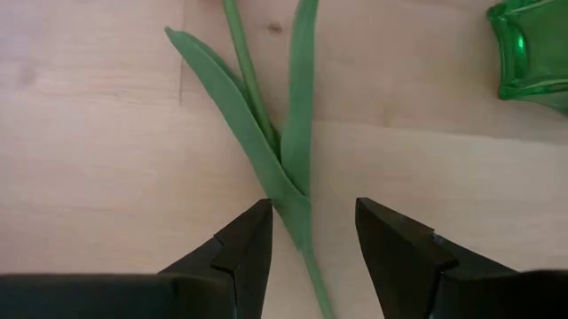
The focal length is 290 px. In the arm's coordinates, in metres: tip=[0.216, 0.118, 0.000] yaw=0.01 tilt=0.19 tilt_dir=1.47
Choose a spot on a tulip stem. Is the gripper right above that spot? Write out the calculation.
Tulip stem: pixel (302, 217)
Spot straight below the gripper: (310, 205)
Error right in the picture ≈ -0.003 m
Error up in the picture ≈ -0.005 m
Picture right, in the arm's axes = (cos(yaw), sin(yaw)) = (cos(0.01), sin(0.01)) = (1.000, 0.010)
Picture up, in the arm's axes = (-sin(yaw), cos(yaw)) = (-0.010, 1.000)
Move = error right × picture right + error up × picture up = -0.003 × (1.000, 0.010) + (-0.005) × (-0.010, 1.000) = (-0.003, -0.005) m
Goal = tip + move = (0.216, 0.118) + (-0.003, -0.005) = (0.213, 0.113) m
Length of the move = √((-0.003)² + (-0.005)²) = 0.006 m
Lined up (within 0.02 m)? 0.006 < 0.02, so yes
